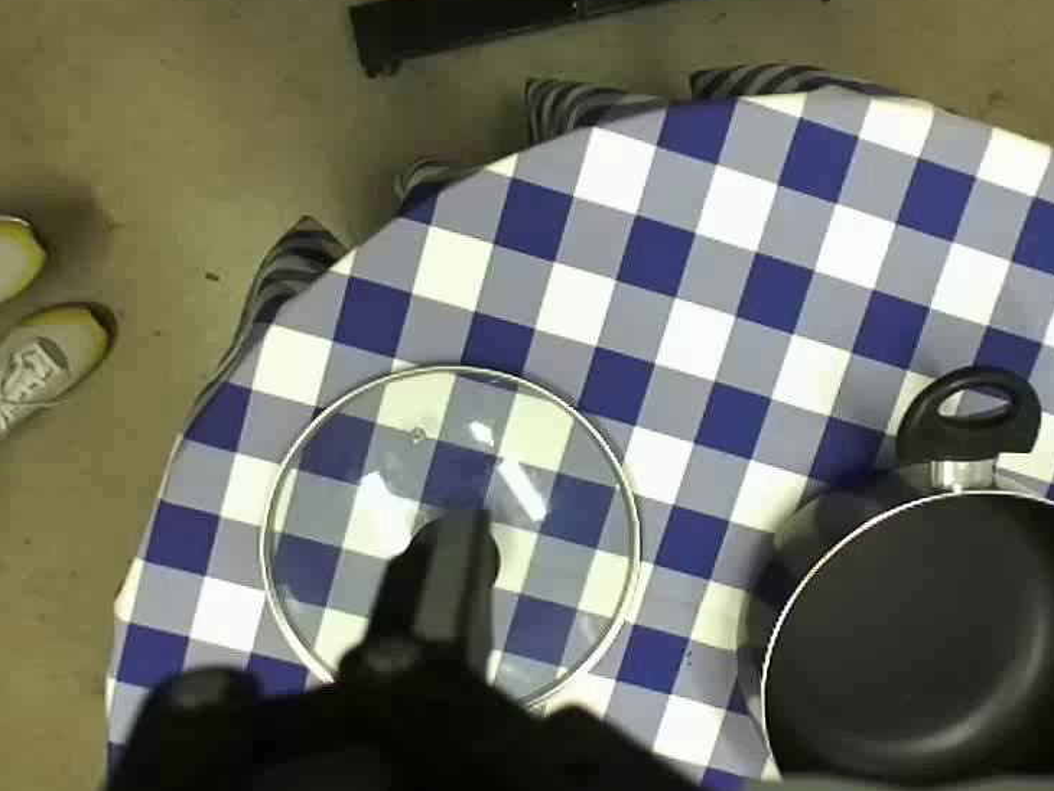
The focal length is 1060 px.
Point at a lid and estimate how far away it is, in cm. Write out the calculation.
Pixel: (438, 440)
Opposite edges: (269, 509), (639, 550)
Apparent size = √((639 − 269)² + (550 − 509)²) = 372 px
Physical size ≈ 24.4 cm
Depth = focal length × physical size / apparent size = 1060 × 24.4 / 372 = 69.5 cm
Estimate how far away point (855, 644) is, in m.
0.721
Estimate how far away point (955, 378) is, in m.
0.586
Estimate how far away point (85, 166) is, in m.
1.321
